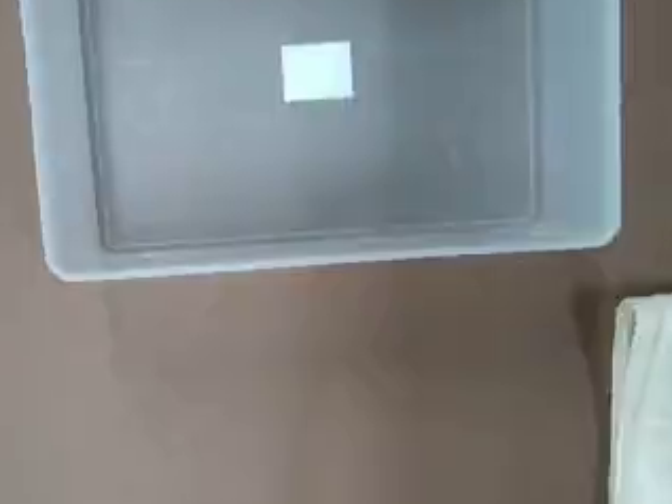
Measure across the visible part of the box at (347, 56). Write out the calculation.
Actual size ≈ 32.5 cm
Endpoints: (26, 56), (620, 56)
Size in pixels = 620 − 26 = 594 px
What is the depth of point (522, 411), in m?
0.58
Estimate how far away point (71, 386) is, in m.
0.57
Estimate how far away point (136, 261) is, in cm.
51.3
